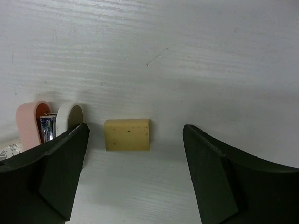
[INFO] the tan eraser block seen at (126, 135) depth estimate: 0.14 meters
